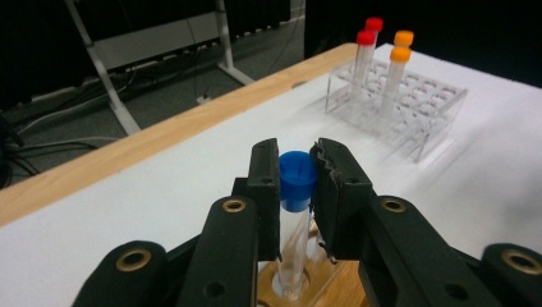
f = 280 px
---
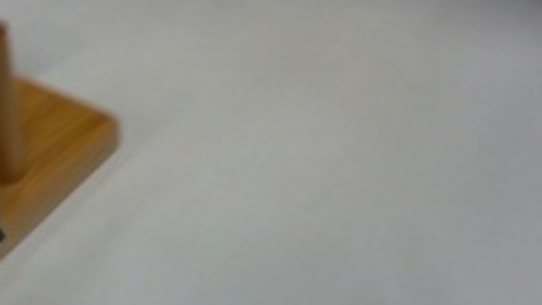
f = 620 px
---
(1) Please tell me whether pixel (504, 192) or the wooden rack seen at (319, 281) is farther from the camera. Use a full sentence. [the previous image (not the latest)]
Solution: When pixel (504, 192) and the wooden rack seen at (319, 281) are compared by camera distance, the farther is pixel (504, 192).
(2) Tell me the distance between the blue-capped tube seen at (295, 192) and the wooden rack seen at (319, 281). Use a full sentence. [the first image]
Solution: Taking depth into account, the blue-capped tube seen at (295, 192) and the wooden rack seen at (319, 281) are 9 cm apart.
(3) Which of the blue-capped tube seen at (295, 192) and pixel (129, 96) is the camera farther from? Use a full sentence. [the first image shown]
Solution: Of the blue-capped tube seen at (295, 192) and pixel (129, 96), the more distant from the viewpoint is pixel (129, 96).
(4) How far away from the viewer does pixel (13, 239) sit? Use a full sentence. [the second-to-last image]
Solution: Pixel (13, 239) has a depth from the camera of 28 cm.
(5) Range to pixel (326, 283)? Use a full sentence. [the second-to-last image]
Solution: The camera's distance to pixel (326, 283) comes out to 16 cm.
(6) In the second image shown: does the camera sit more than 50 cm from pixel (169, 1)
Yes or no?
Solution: no
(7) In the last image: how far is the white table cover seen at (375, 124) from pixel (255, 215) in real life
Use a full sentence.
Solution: Measured in 3D, the distance from pixel (255, 215) to the white table cover seen at (375, 124) is 8 cm.
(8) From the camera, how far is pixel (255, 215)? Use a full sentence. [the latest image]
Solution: Relative to the camera, pixel (255, 215) sits at a depth of 23 cm.
